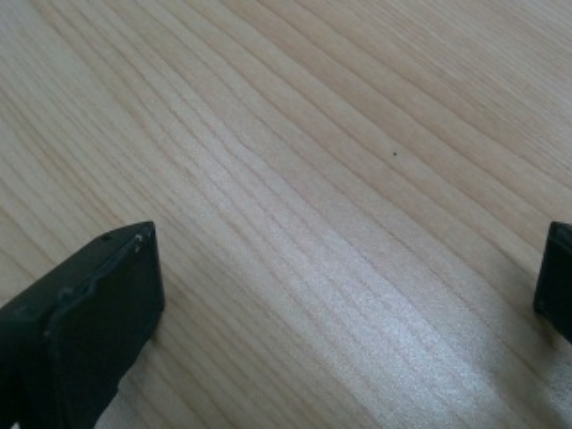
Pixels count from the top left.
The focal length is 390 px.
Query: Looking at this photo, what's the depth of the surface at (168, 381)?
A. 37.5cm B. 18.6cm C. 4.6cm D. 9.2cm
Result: D.
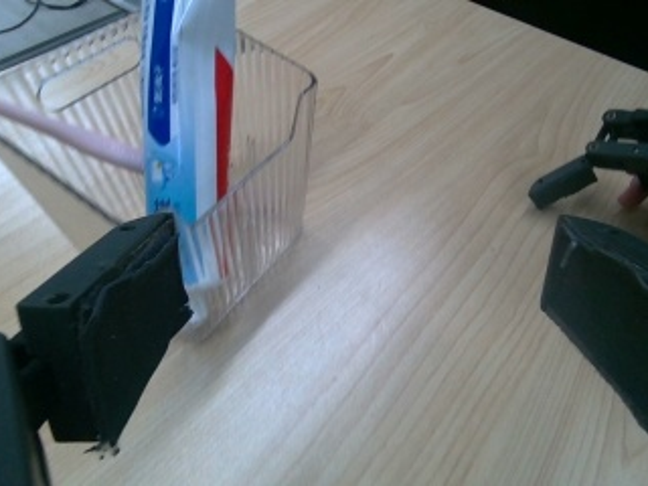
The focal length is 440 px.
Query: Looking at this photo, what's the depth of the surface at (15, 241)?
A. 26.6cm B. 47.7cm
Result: A.
